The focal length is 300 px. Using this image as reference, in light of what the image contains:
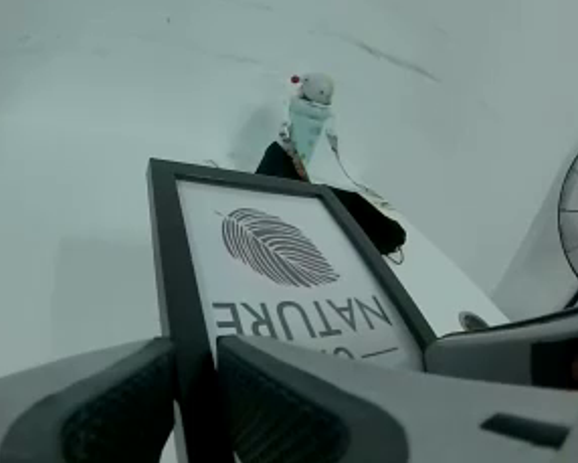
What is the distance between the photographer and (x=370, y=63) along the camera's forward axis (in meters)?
0.675

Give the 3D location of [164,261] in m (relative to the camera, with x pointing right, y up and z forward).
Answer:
(-0.056, -0.015, 0.134)

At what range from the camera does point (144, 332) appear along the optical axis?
24.5 cm

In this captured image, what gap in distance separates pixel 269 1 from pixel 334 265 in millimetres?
572

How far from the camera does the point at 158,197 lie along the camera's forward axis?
0.507 feet

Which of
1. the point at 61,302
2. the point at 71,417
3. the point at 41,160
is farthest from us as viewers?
the point at 41,160

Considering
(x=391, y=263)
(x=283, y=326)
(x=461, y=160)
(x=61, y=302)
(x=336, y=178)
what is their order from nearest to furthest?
(x=283, y=326) → (x=61, y=302) → (x=391, y=263) → (x=336, y=178) → (x=461, y=160)

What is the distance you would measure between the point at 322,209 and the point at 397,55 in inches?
25.84

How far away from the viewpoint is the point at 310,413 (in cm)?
7.4

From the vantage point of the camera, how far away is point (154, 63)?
493mm

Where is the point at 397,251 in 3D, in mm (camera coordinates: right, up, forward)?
(186, -36, 547)

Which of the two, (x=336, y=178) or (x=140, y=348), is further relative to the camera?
(x=336, y=178)

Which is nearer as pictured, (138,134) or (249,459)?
(249,459)

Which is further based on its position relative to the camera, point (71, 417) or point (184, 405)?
point (184, 405)

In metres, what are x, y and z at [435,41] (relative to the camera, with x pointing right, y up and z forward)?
(0.405, 0.461, 0.710)

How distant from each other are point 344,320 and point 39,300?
249 mm

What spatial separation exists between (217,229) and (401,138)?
788mm

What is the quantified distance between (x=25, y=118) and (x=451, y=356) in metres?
0.727

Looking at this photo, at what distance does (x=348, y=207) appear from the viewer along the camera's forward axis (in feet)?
1.583

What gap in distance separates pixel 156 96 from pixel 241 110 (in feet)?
0.608

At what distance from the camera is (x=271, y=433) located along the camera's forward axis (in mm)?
86

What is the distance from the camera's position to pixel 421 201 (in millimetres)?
1006

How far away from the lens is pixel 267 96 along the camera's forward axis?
626mm
